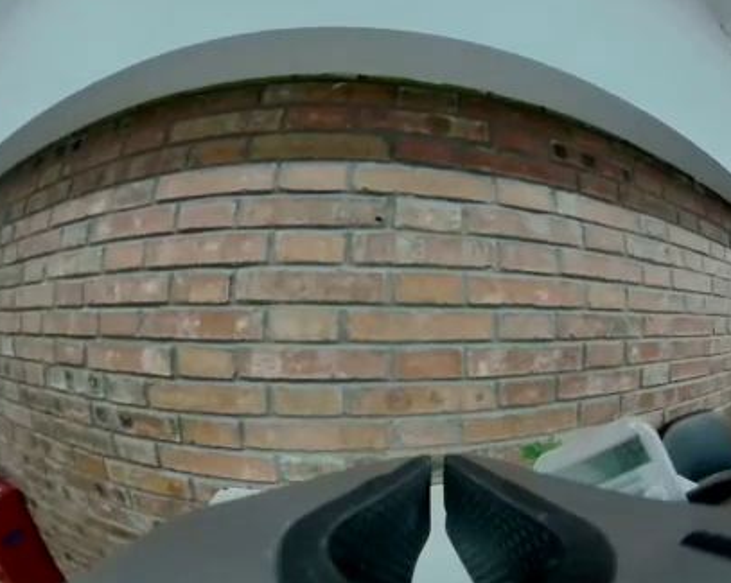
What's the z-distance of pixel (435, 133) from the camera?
It's roughly 42.6 cm from the lens.
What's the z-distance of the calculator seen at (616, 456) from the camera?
It's roughly 10.2 cm from the lens.
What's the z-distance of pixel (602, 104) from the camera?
It's roughly 31.4 cm from the lens.
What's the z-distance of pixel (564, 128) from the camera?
It's roughly 41.8 cm from the lens.
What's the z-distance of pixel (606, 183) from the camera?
It's roughly 40.4 cm from the lens.
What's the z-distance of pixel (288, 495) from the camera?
It's roughly 6.6 cm from the lens.
